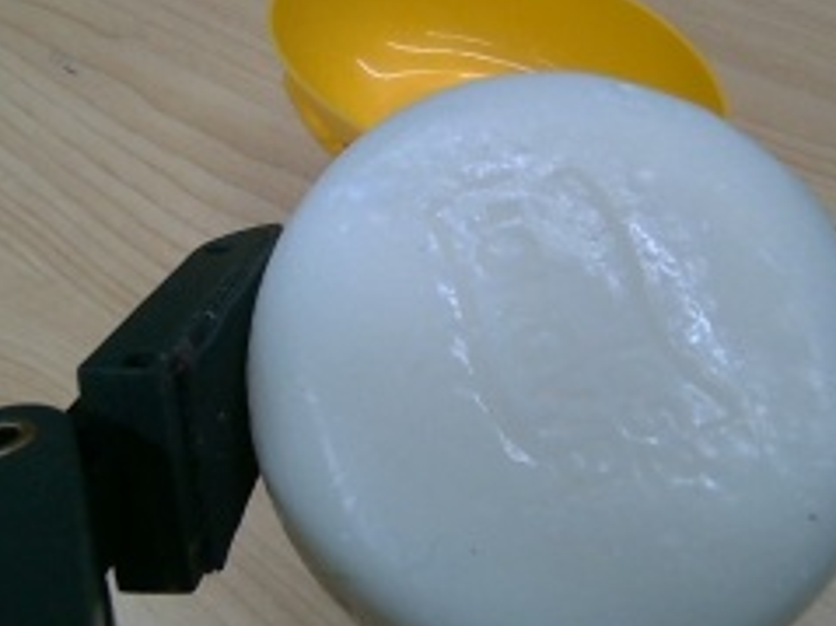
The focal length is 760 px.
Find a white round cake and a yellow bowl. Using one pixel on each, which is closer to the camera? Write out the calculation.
White round cake: at (568, 365), depth ≈ 6.1 cm
Yellow bowl: at (407, 15), depth ≈ 22.3 cm
Depths: 6.1 < 22.3
Closer to the camera: white round cake
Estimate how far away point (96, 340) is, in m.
0.216
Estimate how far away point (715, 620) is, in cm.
5.6
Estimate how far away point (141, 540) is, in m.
0.068
